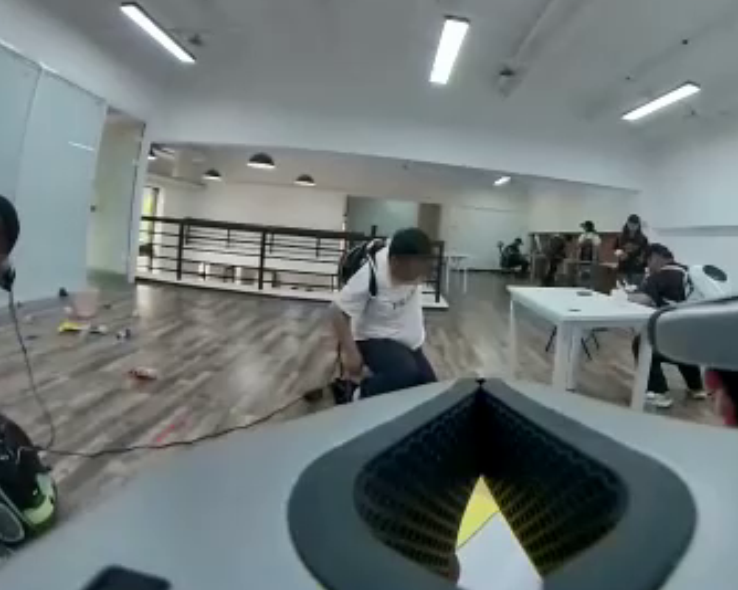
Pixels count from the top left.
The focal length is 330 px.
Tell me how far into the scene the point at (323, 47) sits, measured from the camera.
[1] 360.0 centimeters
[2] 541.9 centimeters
1
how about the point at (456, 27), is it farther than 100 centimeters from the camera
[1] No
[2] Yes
2
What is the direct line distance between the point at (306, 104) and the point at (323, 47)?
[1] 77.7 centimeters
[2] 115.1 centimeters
1
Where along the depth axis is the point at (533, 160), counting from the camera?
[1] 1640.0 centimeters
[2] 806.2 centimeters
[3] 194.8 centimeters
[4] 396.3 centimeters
4
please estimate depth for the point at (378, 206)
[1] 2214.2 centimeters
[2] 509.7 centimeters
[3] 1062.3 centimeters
2
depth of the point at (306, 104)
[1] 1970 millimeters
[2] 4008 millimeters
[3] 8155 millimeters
2
